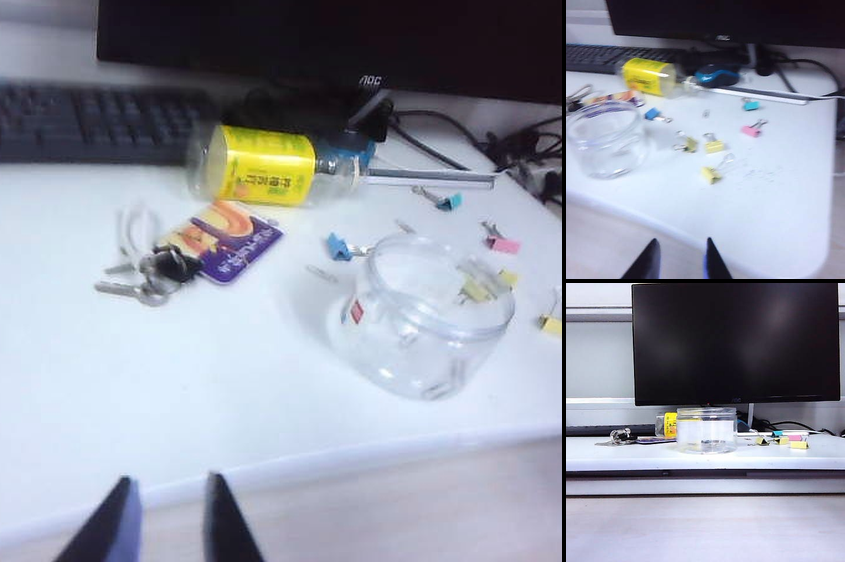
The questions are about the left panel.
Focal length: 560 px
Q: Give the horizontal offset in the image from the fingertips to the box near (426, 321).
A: Right: 12.7 cm.
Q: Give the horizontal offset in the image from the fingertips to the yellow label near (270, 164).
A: Right: 4.0 cm.
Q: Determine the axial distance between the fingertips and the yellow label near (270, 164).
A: Approximately 40.5 cm.
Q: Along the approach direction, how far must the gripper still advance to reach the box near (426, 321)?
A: Approximately 22.3 cm.
